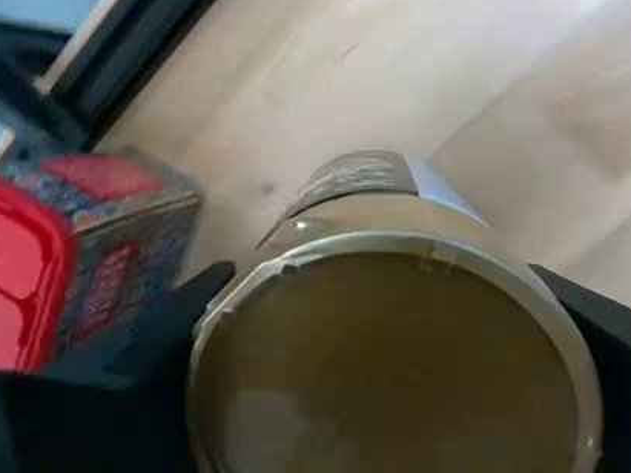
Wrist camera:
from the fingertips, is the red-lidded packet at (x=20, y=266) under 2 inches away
Nope.

